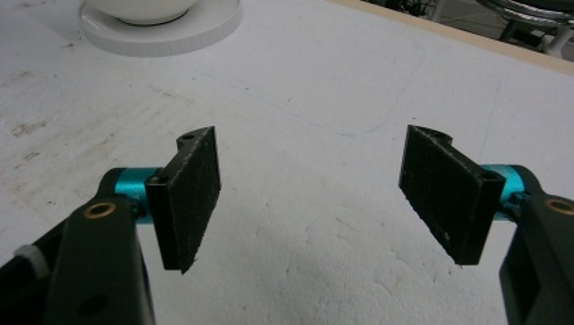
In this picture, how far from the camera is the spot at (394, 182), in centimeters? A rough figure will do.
19 centimeters

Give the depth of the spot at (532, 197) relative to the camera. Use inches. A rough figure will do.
3 inches

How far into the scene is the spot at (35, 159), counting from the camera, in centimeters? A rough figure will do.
20 centimeters

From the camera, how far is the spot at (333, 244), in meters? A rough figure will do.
0.17 meters

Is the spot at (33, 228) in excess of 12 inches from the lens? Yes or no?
no

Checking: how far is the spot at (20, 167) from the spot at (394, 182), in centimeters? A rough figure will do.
25 centimeters

